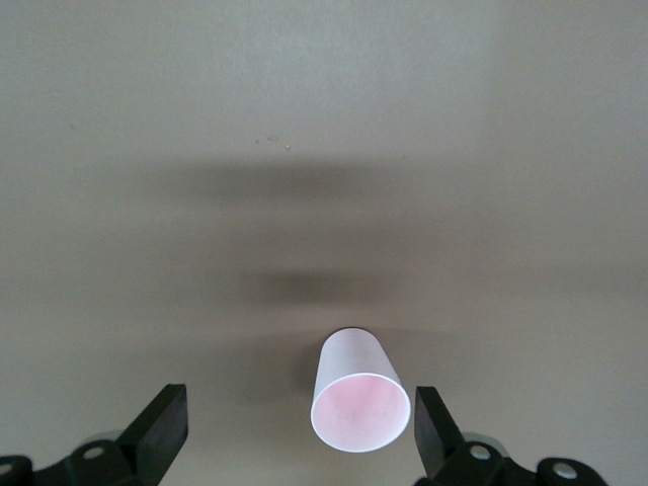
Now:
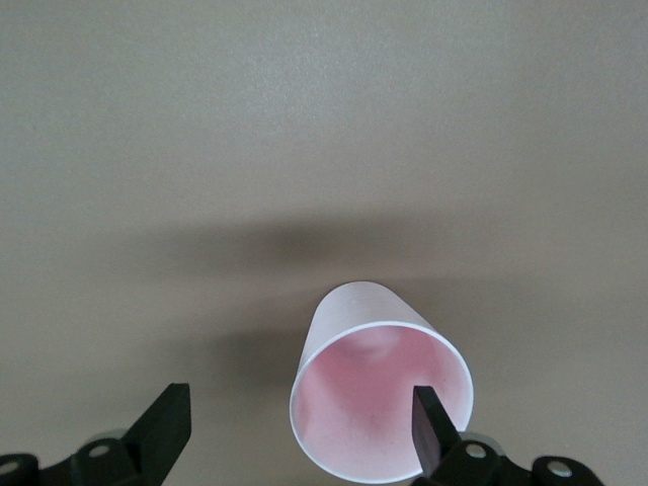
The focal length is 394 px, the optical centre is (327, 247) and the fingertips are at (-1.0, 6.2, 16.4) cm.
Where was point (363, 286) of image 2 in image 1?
[358, 334]
